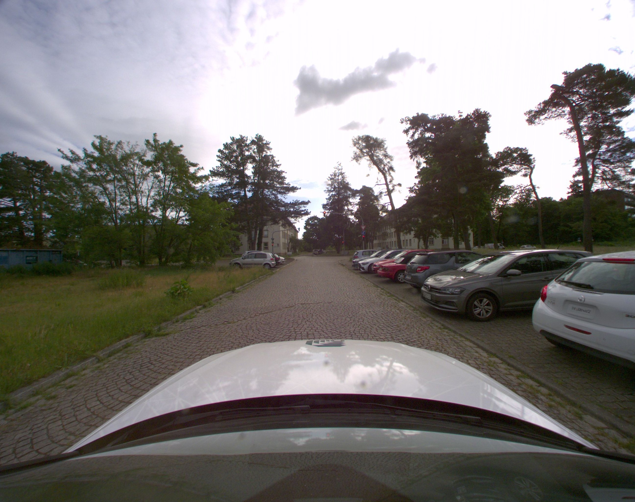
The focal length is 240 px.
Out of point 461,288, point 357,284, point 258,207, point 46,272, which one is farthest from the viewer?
point 258,207

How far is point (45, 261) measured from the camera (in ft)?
52.5

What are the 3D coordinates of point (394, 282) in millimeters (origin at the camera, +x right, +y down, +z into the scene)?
(3271, 1481, 10696)

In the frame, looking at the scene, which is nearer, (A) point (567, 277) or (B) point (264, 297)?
(A) point (567, 277)

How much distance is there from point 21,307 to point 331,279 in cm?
1064

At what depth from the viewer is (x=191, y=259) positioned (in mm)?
18076

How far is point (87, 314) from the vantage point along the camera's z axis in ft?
18.0

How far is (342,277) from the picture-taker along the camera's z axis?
1290 centimetres

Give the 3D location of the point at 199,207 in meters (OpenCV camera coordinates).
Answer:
(-9.53, -3.26, 18.43)

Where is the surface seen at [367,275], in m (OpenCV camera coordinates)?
(2.61, 1.50, 13.74)

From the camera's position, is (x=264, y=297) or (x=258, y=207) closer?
(x=264, y=297)

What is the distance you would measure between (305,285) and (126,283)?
754 centimetres

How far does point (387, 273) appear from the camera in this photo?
35.3 ft

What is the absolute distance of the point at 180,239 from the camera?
16.7m

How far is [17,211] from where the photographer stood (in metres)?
38.7

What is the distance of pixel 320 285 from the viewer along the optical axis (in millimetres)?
10189

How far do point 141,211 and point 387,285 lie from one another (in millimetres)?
17165

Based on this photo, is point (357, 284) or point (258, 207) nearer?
point (357, 284)

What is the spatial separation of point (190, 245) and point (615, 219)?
403 ft

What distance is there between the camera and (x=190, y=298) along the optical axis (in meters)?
6.99

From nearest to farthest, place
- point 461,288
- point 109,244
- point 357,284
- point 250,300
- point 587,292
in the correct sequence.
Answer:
point 587,292 < point 461,288 < point 250,300 < point 357,284 < point 109,244

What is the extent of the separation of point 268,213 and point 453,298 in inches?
1338

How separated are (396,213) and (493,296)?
1730 centimetres
